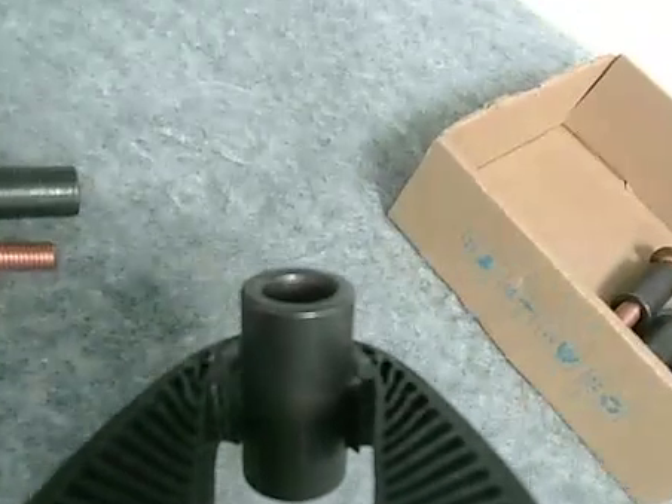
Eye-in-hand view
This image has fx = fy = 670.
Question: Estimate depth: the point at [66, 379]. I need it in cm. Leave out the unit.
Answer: 20.5

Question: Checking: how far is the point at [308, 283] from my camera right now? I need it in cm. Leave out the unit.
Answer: 11.8

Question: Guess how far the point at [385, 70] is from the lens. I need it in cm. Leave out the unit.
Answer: 35.4

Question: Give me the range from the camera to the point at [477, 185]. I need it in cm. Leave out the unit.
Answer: 25.0

